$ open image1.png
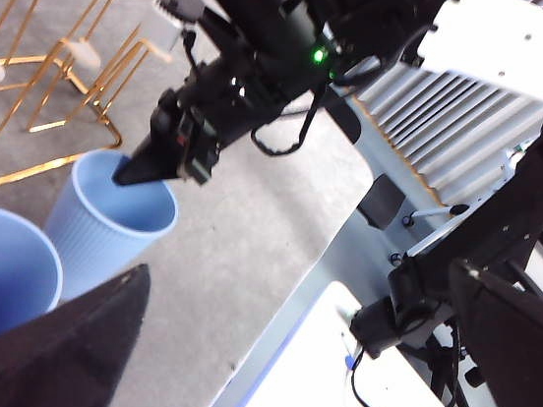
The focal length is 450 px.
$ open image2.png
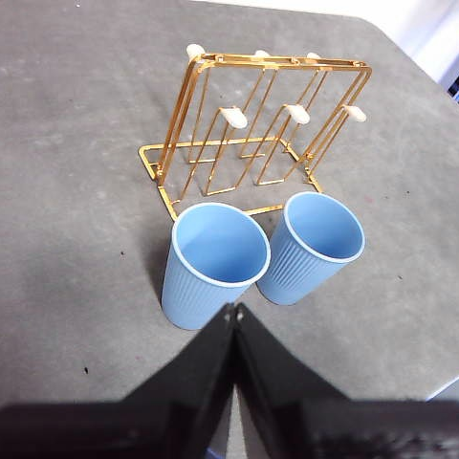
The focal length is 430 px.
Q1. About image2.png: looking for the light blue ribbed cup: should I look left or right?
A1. Right

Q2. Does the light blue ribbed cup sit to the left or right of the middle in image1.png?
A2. Left

